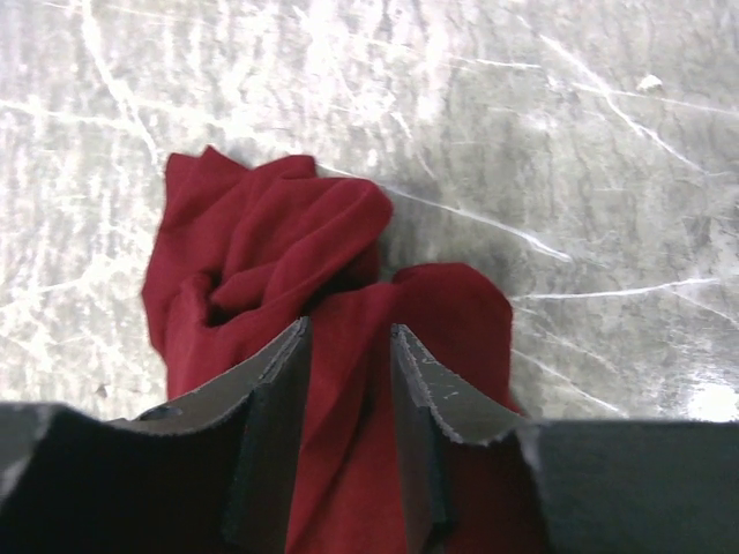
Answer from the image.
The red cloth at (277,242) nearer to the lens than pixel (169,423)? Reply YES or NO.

NO

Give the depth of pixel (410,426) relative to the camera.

Roughly 9.1 cm.

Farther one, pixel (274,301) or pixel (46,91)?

Pixel (46,91) is further away.

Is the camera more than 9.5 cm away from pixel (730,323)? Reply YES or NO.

YES

